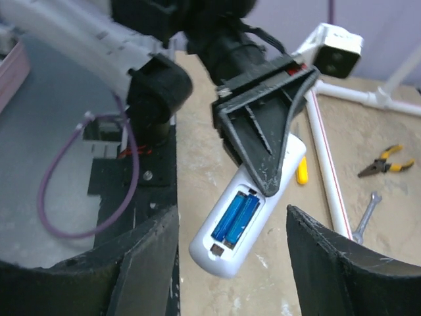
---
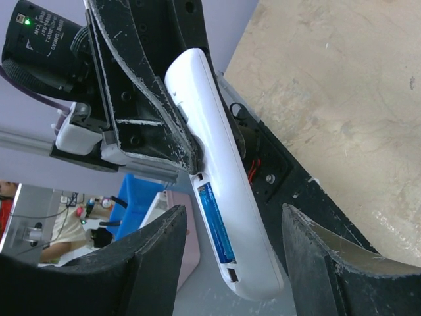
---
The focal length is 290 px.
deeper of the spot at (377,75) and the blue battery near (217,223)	the spot at (377,75)
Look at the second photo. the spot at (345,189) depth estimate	29.3 cm
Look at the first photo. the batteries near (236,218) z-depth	23.4 cm
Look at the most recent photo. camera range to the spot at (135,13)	18.5 cm
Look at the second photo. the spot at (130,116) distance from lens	19.8 cm
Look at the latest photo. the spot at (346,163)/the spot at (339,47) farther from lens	the spot at (339,47)
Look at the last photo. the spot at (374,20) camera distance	30.9 cm
